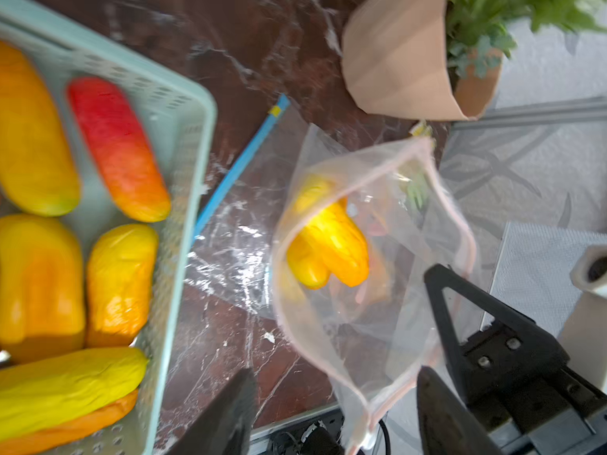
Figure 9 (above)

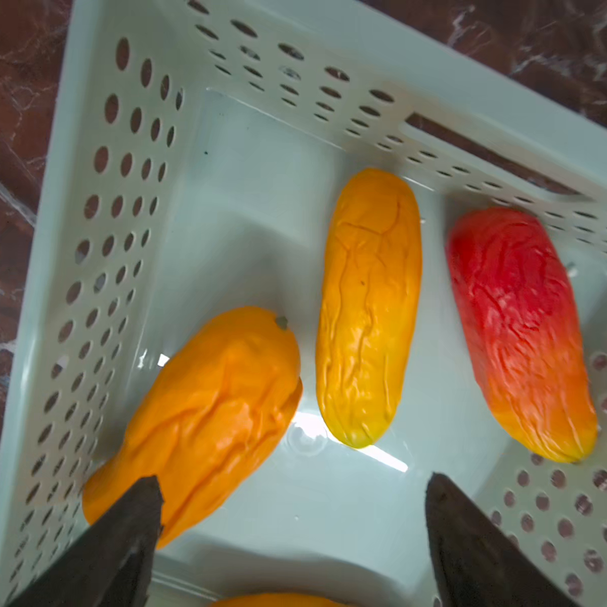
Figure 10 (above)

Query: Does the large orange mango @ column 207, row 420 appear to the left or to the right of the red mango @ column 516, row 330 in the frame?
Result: left
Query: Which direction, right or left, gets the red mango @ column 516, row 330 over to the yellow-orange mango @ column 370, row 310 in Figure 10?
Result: left
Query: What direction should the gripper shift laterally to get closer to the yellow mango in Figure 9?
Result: left
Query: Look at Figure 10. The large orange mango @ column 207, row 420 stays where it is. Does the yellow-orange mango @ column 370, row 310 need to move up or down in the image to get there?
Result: down
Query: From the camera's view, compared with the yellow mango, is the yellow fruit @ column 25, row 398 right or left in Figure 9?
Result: left
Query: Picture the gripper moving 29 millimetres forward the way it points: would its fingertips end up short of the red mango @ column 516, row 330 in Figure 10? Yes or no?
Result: yes
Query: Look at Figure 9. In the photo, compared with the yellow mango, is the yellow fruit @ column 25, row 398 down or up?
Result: down
